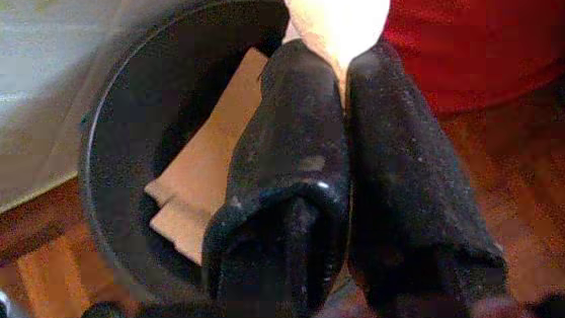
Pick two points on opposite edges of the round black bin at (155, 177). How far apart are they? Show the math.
Physical size ≈ 24.3 cm
Edges: (124, 282), (208, 4)
Size in the image = √((208 − 124)² + (282 − 4)²) = 290 px
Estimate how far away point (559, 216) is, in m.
0.579
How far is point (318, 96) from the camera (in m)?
0.063
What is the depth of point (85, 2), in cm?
32.9
